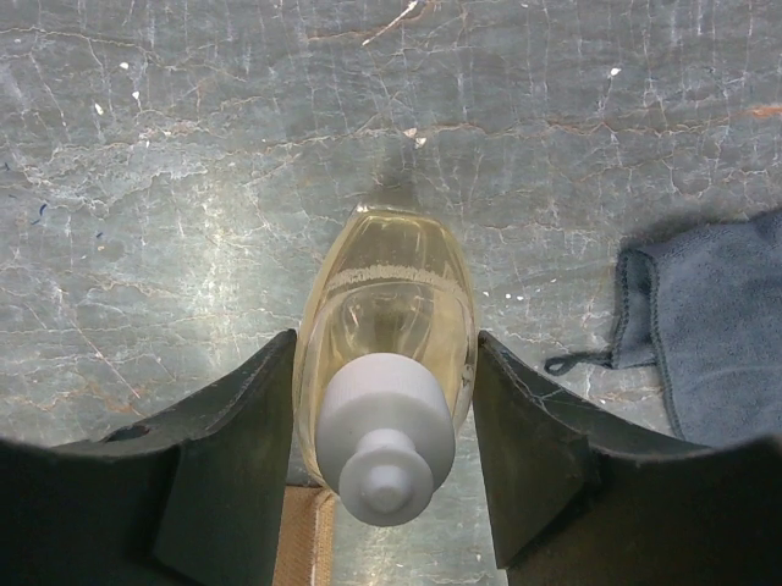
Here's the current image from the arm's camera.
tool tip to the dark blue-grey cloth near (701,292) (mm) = 228
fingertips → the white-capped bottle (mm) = 39
